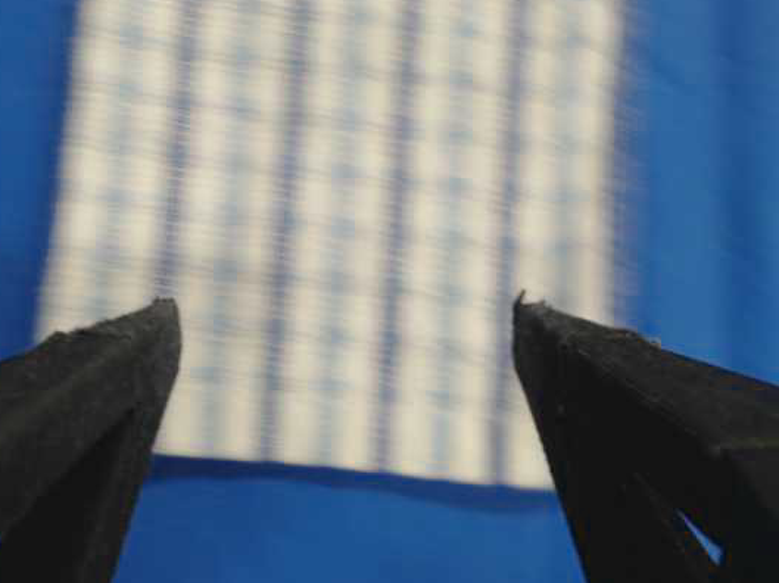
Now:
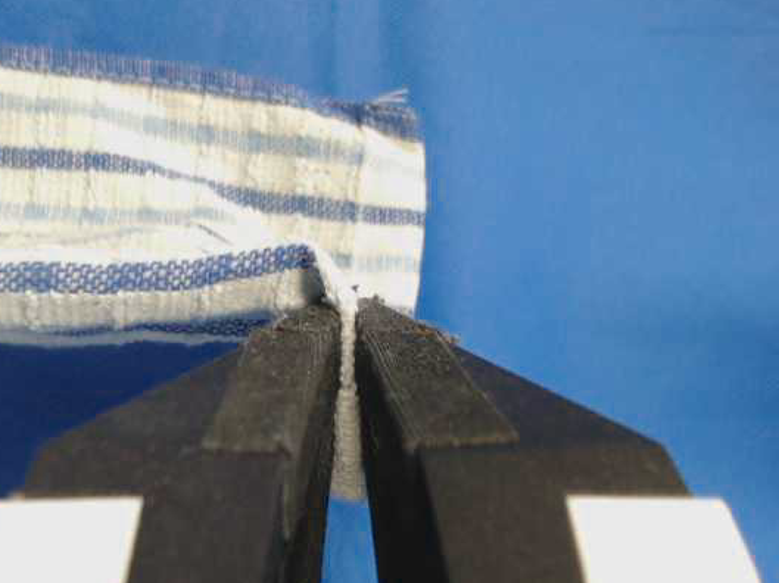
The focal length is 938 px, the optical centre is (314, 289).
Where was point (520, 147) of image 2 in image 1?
out of view
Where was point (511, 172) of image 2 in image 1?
out of view
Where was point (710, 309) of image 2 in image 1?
out of view
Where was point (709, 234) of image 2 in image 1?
out of view
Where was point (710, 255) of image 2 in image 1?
out of view
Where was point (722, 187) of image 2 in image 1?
out of view
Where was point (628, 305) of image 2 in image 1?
out of view
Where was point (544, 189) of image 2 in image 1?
out of view
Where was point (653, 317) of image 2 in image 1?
out of view
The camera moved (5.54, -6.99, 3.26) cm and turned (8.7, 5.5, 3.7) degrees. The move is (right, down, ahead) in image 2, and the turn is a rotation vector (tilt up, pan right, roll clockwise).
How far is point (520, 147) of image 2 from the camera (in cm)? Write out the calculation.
Same point in image 1: out of view, so can't triangulate
Depth ≈ 25.5 cm
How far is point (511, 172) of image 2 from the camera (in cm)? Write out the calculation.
Same point in image 1: out of view, so can't triangulate
Depth ≈ 25.3 cm
